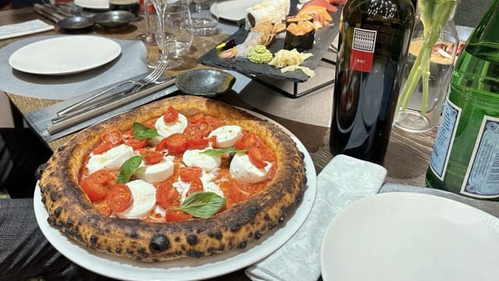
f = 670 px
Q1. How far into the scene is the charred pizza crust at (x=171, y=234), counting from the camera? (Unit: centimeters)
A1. The depth is 75.3cm.

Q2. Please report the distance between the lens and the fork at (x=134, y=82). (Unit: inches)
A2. Roughly 42.2in from the viewpoint.

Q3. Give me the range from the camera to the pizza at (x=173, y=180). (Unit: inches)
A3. 33.8in, roughly.

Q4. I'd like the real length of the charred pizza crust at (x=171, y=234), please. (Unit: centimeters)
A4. My estimate is 30.6cm.

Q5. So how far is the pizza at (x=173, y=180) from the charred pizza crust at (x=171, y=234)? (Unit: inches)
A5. ~4.7in

